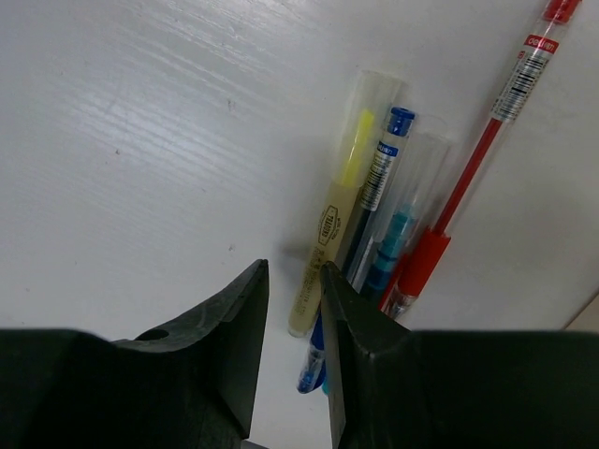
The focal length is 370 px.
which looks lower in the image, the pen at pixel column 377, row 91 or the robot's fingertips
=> In the image, the robot's fingertips appear lower than the pen at pixel column 377, row 91.
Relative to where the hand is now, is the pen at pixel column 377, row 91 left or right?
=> Right, judging by the image.
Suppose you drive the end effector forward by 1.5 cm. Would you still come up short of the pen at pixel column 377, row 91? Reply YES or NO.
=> YES.
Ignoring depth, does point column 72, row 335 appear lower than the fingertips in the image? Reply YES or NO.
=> YES.
